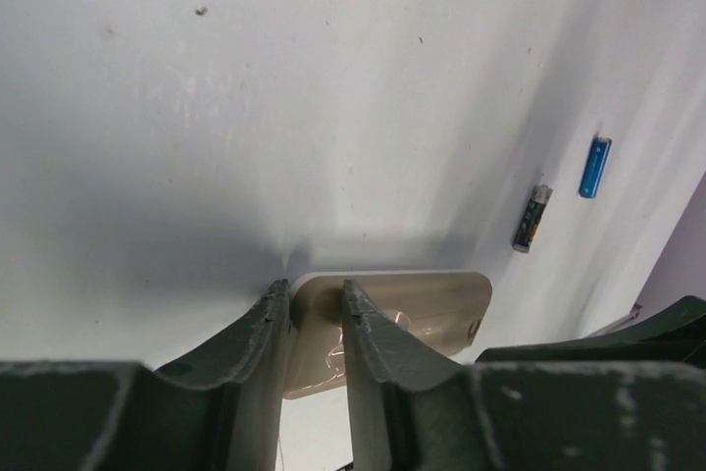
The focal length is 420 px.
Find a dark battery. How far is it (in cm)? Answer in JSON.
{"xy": [541, 193], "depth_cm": 25.1}
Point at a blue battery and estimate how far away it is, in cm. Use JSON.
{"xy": [599, 151], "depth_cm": 28.5}
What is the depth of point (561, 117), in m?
0.241
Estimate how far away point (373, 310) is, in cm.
11.4
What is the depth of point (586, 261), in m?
0.392
